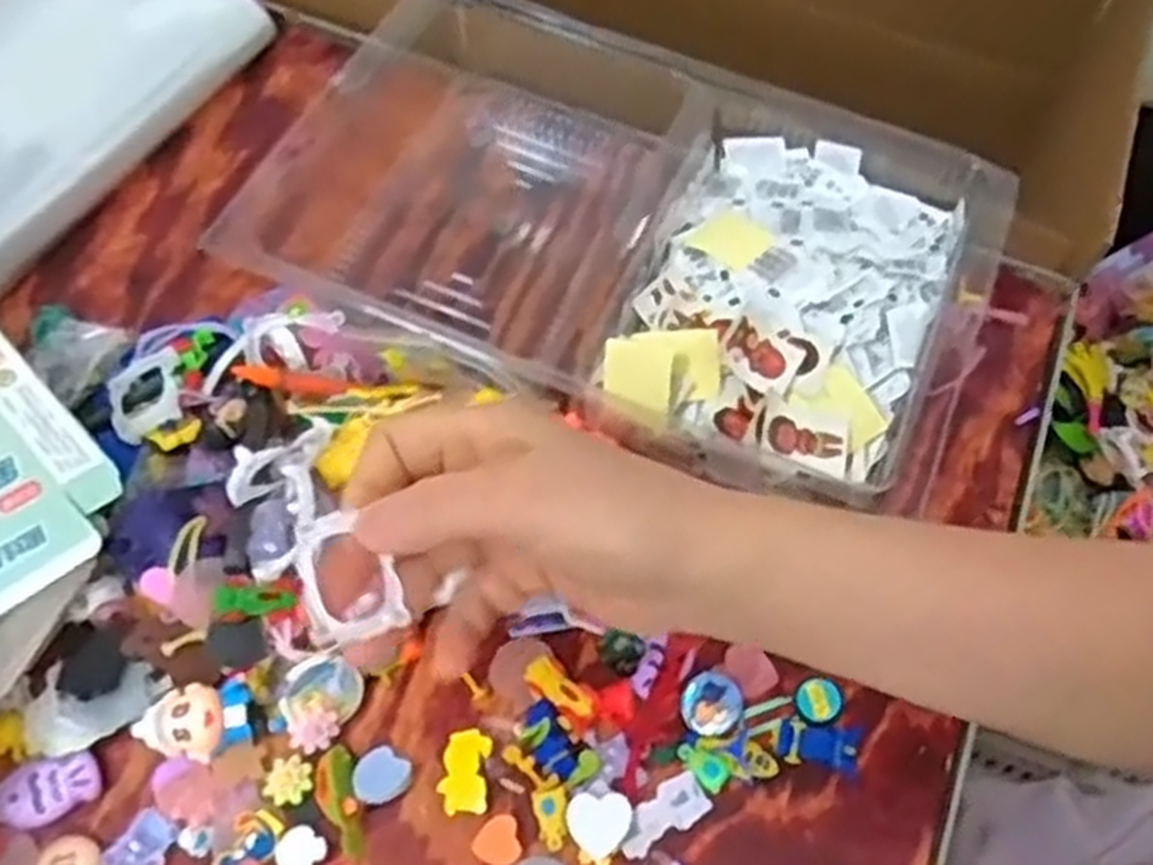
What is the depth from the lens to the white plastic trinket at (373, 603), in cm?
35.6
